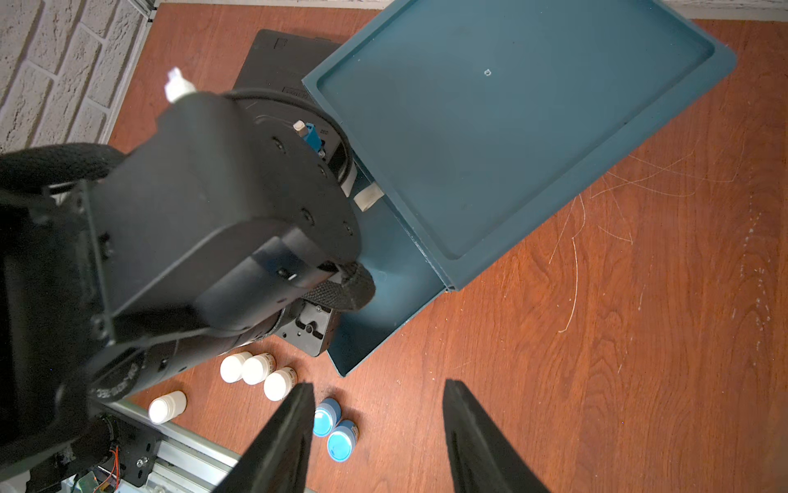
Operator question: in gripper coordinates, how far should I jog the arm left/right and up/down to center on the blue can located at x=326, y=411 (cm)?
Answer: The gripper should go 7.4 centimetres left and 25.0 centimetres down.
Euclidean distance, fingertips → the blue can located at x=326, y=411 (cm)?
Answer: Around 30.8 centimetres, I'd say.
